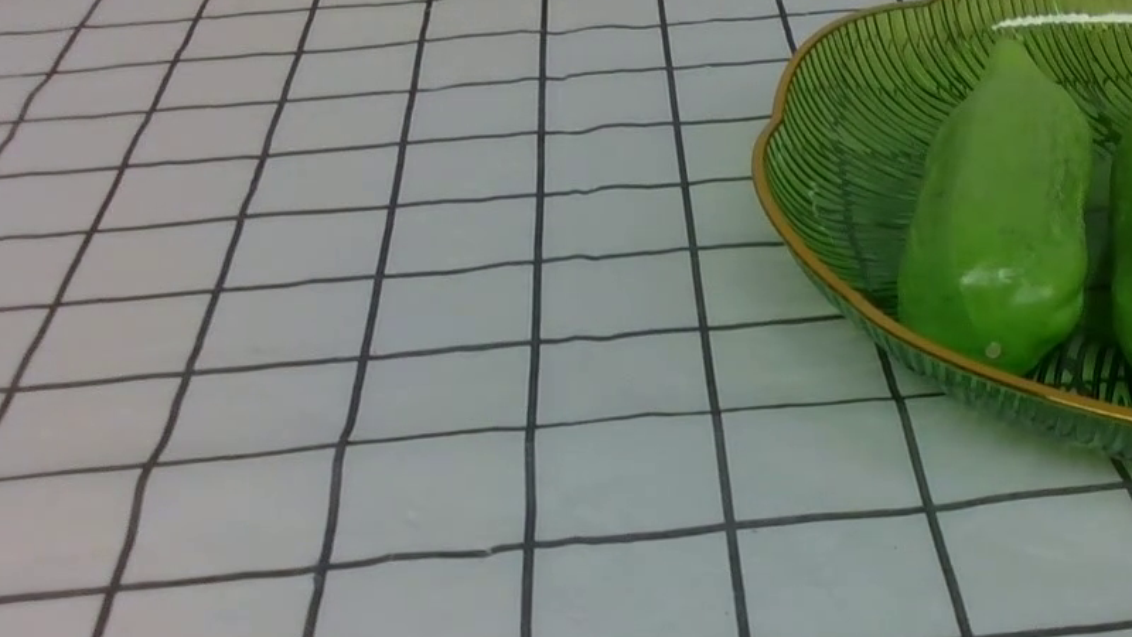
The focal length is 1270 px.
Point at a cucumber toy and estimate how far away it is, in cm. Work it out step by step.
Location: (998, 252)
Opposite edges: (922, 184), (1084, 224)
Size in pixels = sqrt((1084 - 922)^2 + (224 - 184)^2) = 167 px
Real size: about 4.4 cm
Distance = focal length * real size / size in pixels = 1270 * 4.4 / 167 = 33.5 cm
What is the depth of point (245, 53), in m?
0.498
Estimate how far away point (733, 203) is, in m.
0.409
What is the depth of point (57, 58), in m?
0.498
